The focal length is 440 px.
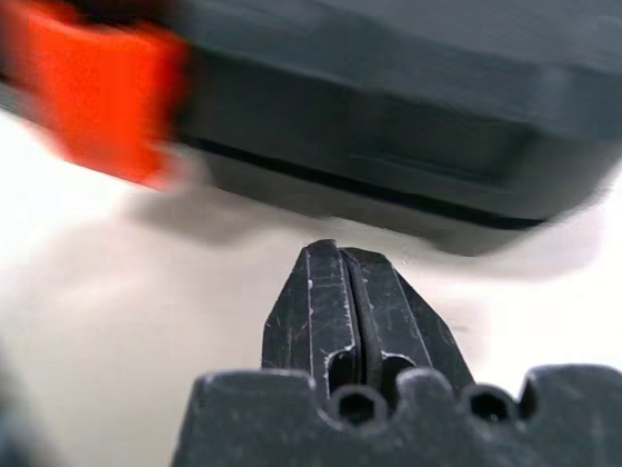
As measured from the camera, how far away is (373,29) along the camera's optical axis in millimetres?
80

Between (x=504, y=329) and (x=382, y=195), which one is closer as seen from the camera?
(x=382, y=195)

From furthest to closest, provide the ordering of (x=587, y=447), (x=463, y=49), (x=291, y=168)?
(x=291, y=168), (x=463, y=49), (x=587, y=447)

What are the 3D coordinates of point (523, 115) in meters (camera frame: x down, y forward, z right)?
(-0.021, 0.079, 0.038)

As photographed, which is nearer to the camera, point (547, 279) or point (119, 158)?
point (119, 158)

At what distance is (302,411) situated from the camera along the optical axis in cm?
4.9

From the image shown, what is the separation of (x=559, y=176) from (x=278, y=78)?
0.058m

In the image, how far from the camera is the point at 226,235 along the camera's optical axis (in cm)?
13.3

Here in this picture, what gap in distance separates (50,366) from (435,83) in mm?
119

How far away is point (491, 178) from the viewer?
0.089m

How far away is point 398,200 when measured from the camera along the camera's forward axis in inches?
4.13

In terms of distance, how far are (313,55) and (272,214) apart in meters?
0.062

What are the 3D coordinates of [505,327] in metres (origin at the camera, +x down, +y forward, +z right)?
(0.027, 0.126, 0.056)

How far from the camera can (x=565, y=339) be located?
0.415ft

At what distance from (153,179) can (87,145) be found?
1.5 cm

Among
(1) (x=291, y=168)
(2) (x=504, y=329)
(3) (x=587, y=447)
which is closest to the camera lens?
(3) (x=587, y=447)

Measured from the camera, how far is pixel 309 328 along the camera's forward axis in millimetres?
66

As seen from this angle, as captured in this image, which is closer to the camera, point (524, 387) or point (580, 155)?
point (524, 387)

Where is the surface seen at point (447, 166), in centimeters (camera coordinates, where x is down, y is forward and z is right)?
(-1.3, 8.9, 2.7)

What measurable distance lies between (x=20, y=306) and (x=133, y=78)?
0.264 feet

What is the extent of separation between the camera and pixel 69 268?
128 millimetres

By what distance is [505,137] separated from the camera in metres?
0.081
